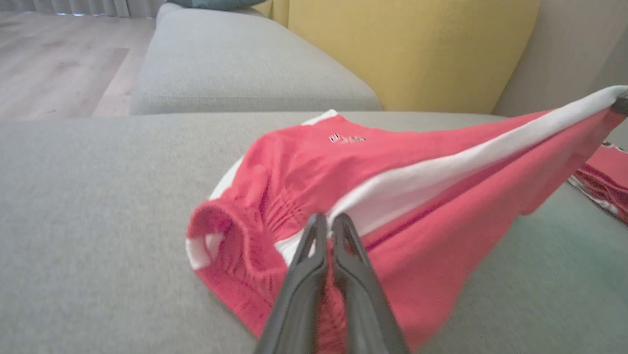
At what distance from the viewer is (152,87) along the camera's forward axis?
1.775ft

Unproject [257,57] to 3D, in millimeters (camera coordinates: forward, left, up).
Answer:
(688, 135, 287)

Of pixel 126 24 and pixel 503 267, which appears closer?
pixel 503 267

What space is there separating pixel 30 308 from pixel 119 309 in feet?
0.157

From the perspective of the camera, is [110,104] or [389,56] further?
[110,104]

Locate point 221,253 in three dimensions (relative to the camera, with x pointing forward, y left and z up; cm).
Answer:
(16.3, 5.5, -4.6)

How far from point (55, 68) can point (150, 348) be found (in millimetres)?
1976

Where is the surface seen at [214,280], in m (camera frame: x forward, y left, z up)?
(0.161, 0.059, -0.061)

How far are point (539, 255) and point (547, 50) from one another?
0.674 metres

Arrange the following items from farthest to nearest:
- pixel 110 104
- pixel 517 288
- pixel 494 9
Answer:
pixel 110 104 → pixel 494 9 → pixel 517 288

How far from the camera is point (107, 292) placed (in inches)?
6.25

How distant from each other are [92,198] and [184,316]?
5.30 inches

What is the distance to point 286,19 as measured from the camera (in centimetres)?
149.0

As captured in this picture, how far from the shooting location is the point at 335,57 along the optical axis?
100.1cm

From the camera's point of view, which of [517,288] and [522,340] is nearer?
[522,340]

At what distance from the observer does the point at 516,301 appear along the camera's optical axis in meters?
0.188

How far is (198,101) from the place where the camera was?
0.539 metres

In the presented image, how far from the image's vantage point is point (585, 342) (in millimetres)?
173

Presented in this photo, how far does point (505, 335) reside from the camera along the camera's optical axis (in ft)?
0.551

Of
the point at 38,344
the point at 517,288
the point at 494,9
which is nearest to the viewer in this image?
the point at 38,344

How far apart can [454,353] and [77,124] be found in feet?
1.431

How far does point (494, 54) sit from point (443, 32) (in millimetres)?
159

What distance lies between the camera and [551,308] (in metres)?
0.188
